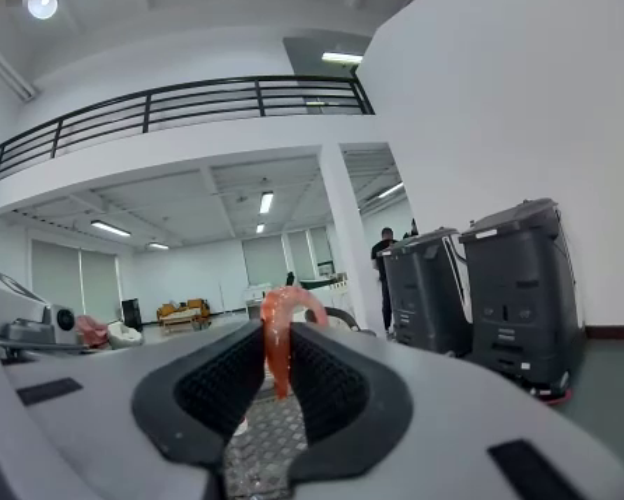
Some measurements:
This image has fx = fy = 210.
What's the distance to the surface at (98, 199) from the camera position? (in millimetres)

About 2131 mm.

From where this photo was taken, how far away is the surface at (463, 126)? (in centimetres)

Looks like 151.8 cm.

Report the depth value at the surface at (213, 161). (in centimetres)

It's 199.1 cm away.

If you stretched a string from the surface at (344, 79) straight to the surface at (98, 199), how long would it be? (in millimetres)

Close to 4256 mm.

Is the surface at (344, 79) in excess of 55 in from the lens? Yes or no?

yes

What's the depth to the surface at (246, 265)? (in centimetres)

Around 650.4 cm.

